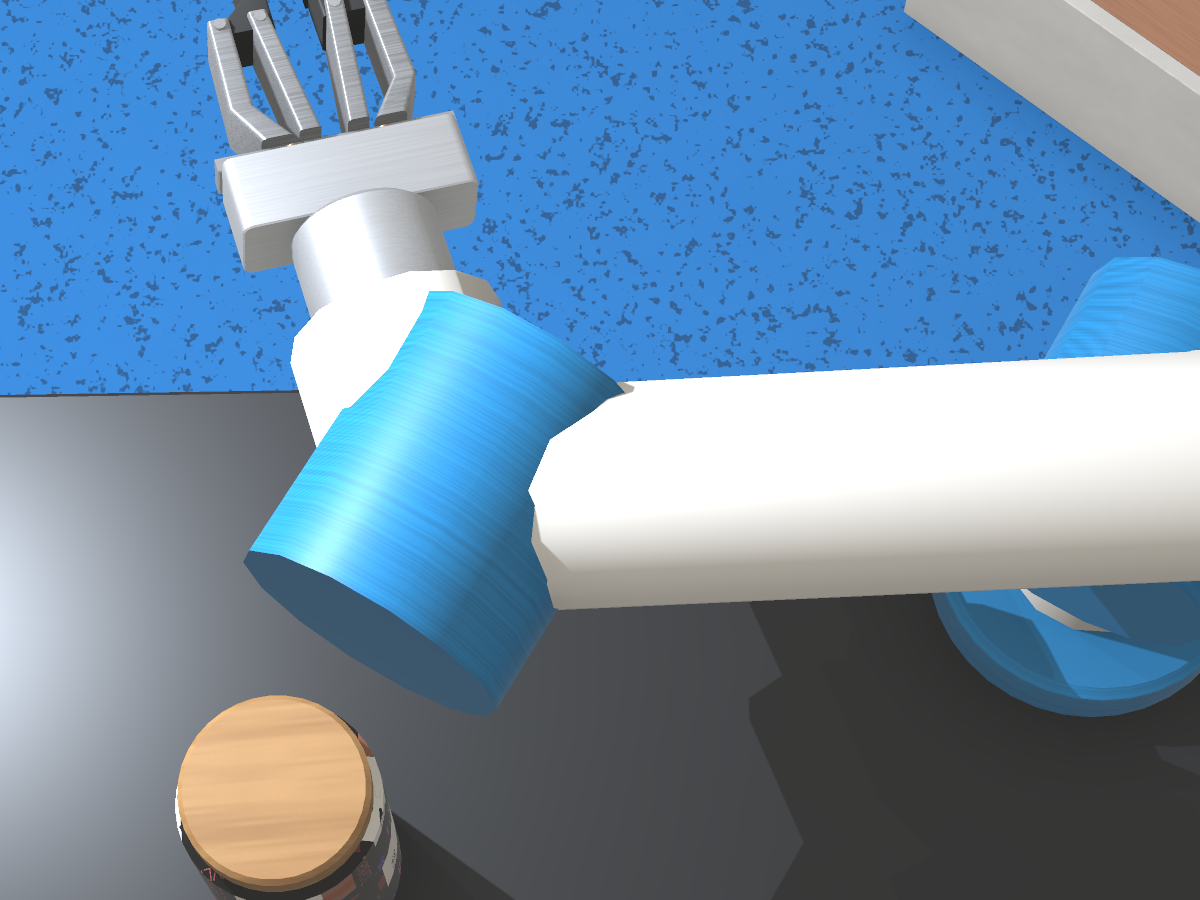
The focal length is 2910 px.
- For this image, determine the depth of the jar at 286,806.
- 104 cm.
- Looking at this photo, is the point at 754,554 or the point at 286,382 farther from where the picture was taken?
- The point at 286,382.
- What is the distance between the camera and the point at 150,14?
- 214 cm.
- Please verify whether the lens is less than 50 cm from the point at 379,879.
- No.
